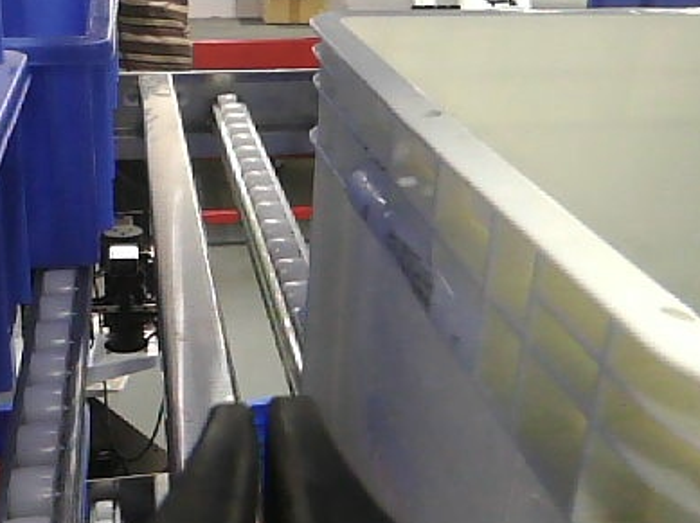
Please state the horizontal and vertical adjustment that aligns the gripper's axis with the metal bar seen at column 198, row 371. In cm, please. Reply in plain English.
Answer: The alignment correction needed for the metal bar seen at column 198, row 371 in the end effector's frame is 2.7 cm to the left and 16.5 cm down.
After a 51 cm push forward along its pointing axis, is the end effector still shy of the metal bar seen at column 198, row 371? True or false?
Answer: false
